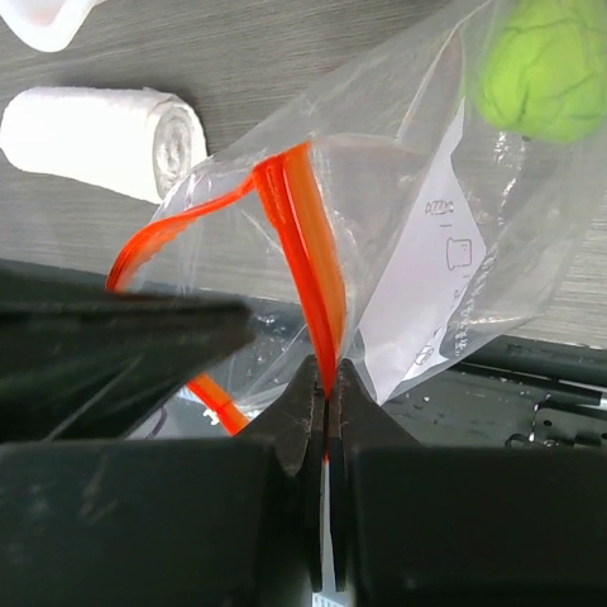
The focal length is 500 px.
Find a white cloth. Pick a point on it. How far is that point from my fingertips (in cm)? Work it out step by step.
Where the fingertips would meet: at (330, 363), depth ≈ 14.9 cm
White cloth: at (125, 142), depth ≈ 37.3 cm
Forward = object depth − fingertip depth = 37.3 − 14.9 = 22.4 cm
Right of the fingertips ≈ -15.9 cm
Down from the fingertips ≈ -14.0 cm
Straight-line distance = √(forward² + right² + down²) = √(22.4² + (-15.9)² + (-14.0)²) = 30.8 cm
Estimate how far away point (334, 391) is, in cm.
10.9
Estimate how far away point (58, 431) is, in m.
0.140
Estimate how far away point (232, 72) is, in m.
0.366
